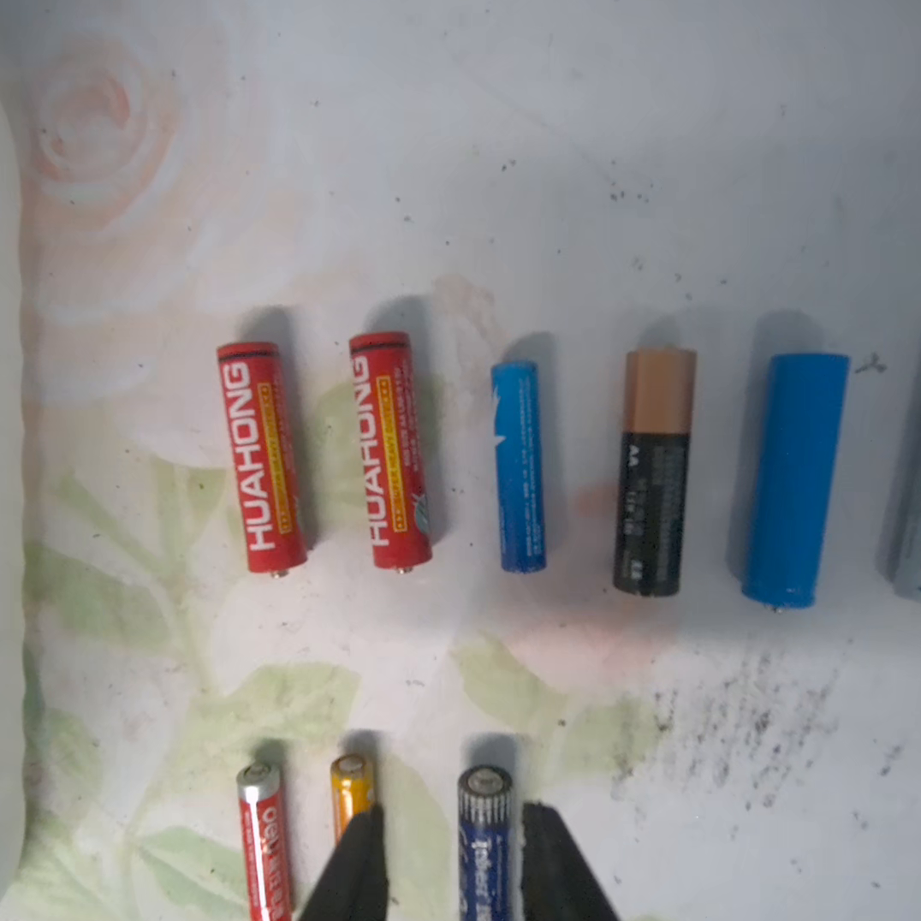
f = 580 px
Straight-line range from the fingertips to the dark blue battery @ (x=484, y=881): 2.2 inches.
